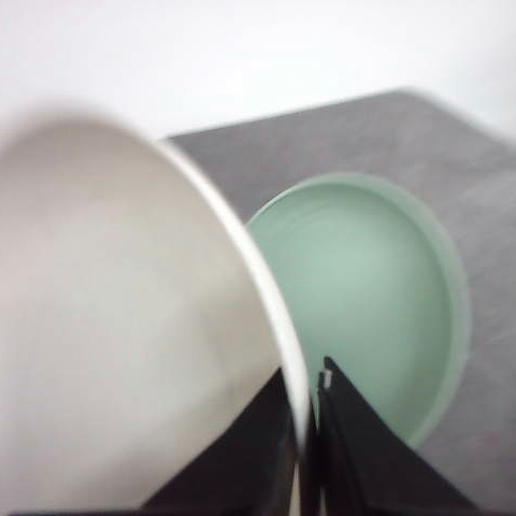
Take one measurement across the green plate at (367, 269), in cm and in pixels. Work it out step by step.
True span ≈ 18.8 cm
Edge pixels: (327, 175), (427, 432)
Span in the image = √((427 − 327)² + (432 − 175)²) = 276 px
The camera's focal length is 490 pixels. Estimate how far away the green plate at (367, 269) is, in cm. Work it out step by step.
Depth = focal length × true span / span in the image = 490 × 18.8 / 276 = 33.4 cm
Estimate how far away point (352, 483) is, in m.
0.075
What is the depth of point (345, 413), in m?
0.096
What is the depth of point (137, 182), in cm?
15.9
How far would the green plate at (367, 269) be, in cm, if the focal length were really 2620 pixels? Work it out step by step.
Depth = focal length × true span / span in the image = 2620 × 18.8 / 276 = 178.5 cm
